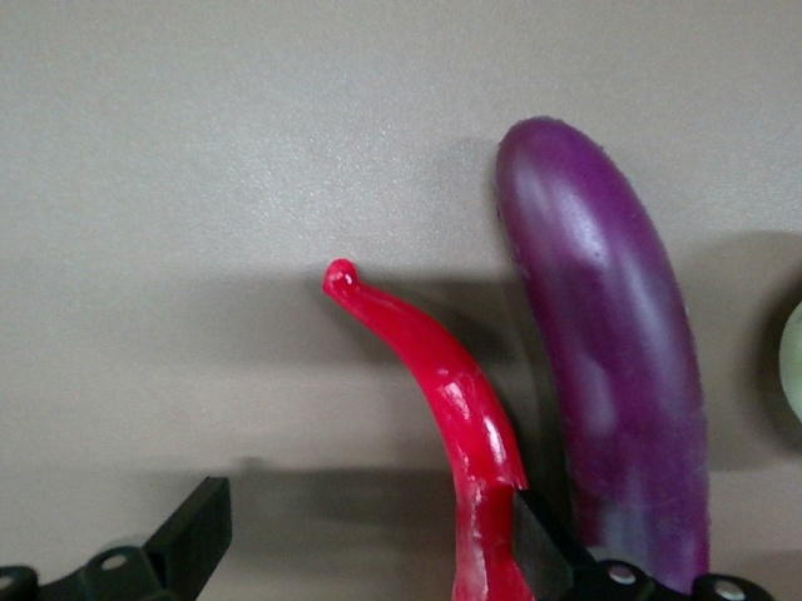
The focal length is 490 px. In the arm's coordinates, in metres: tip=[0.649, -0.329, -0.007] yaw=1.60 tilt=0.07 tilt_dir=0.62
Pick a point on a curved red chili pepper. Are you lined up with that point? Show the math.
Curved red chili pepper: pixel (478, 432)
Spot straight below the gripper: (374, 487)
Error right in the image ~ 0.032 m
Error up in the image ~ 0.028 m
Image right, in the arm's axes = (cos(yaw), sin(yaw)) = (cos(1.60), sin(1.60)) = (-0.029, 1.000)
Image up, in the arm's axes = (-sin(yaw), cos(yaw)) = (-1.000, -0.029)
Move = error right * image right + error up * image up = 0.032 * (-0.029, 1.000) + 0.028 * (-1.000, -0.029) = (-0.029, 0.031) m
New position = tip + move = (0.649, -0.329) + (-0.029, 0.031) = (0.620, -0.298) m
Length of the move = sqrt((-0.029)**2 + 0.031**2) = 0.042 m
Lined up (within 0.02 m)? 0.042 >= 0.02, so no
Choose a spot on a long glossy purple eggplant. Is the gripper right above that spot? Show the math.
Long glossy purple eggplant: pixel (589, 253)
Spot straight below the gripper: (374, 487)
Error right in the image ~ 0.057 m
Error up in the image ~ 0.080 m
Image right, in the arm's axes = (cos(yaw), sin(yaw)) = (cos(1.60), sin(1.60)) = (-0.029, 1.000)
Image up, in the arm's axes = (-sin(yaw), cos(yaw)) = (-1.000, -0.029)
Move = error right * image right + error up * image up = 0.057 * (-0.029, 1.000) + 0.080 * (-1.000, -0.029) = (-0.082, 0.055) m
New position = tip + move = (0.649, -0.329) + (-0.082, 0.055) = (0.567, -0.274) m
Length of the move = sqrt((-0.082)**2 + 0.055**2) = 0.099 m
Lined up (within 0.02 m)? 0.099 >= 0.02, so no
